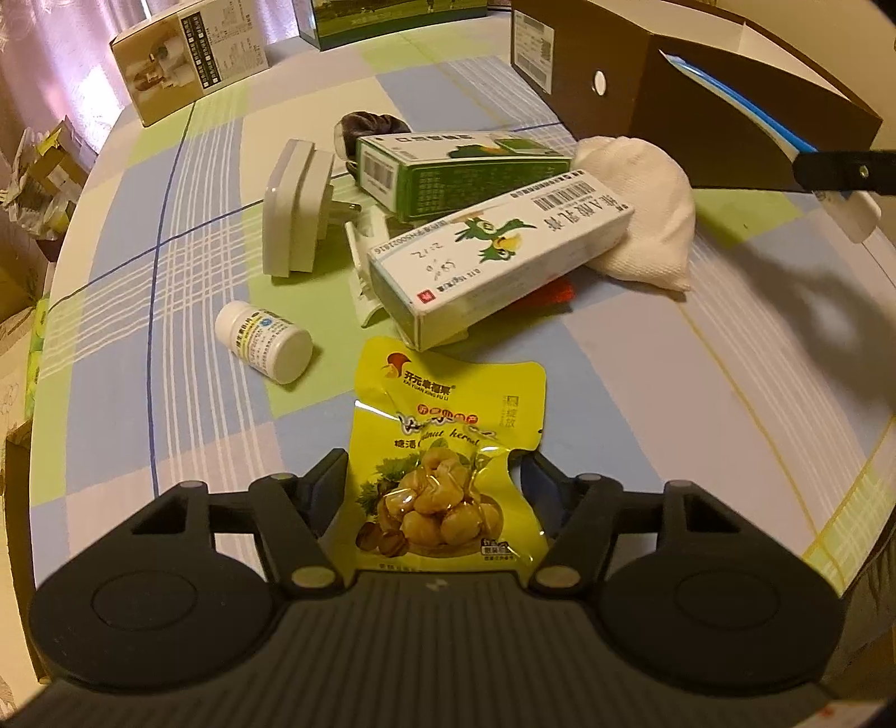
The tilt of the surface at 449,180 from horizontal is 69°.
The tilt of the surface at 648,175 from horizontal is 40°.
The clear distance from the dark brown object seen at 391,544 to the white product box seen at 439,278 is 6.7 cm.
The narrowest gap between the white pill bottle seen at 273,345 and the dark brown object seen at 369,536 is 7.7 cm.
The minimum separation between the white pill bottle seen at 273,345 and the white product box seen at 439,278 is 3.9 cm.
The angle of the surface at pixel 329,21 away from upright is 1°.
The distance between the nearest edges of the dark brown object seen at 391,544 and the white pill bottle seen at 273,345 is 8.5 cm.
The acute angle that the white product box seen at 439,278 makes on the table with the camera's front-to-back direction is 58°.
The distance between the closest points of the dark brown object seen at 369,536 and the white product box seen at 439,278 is 6.5 cm.
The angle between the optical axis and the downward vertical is 29°.
